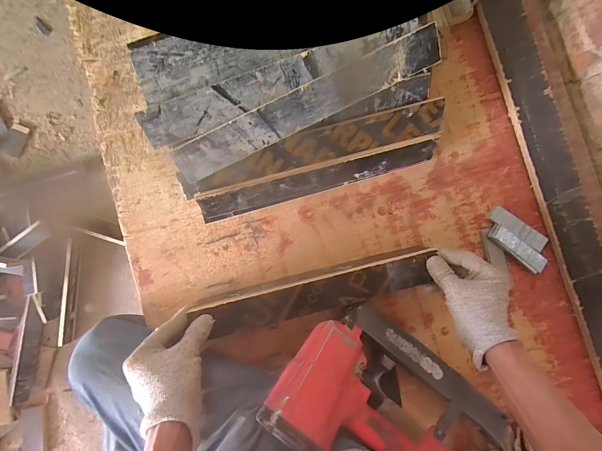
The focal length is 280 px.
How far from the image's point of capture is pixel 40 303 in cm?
102.7

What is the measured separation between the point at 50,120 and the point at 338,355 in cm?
135.4

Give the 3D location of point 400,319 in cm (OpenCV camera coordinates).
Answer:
(16.3, 15.6, 46.8)

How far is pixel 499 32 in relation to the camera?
472 millimetres

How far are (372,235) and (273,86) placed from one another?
0.886ft

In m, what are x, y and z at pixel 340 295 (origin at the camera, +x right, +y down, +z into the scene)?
(0.057, 0.101, 0.410)

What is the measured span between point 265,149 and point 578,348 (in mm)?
610

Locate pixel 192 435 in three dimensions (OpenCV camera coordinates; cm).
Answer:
(-11.6, 22.6, 30.5)

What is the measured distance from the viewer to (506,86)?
468mm

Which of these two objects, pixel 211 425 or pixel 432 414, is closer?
pixel 211 425

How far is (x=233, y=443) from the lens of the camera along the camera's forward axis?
1.136ft

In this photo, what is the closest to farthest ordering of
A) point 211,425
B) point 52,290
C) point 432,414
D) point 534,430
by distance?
point 534,430, point 211,425, point 432,414, point 52,290

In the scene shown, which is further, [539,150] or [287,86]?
[539,150]

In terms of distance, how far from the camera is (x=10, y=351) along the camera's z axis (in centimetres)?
105.1

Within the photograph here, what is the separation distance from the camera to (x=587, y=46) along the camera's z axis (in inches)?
18.03

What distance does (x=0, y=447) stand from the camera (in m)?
1.048

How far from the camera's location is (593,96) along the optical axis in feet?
1.567

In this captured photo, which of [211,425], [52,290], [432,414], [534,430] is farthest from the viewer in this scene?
[52,290]

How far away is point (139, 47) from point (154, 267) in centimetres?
31.8

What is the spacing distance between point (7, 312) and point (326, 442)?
1.351m

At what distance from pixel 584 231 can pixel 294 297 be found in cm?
48.1

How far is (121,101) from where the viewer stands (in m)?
0.475

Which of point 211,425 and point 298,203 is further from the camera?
point 298,203
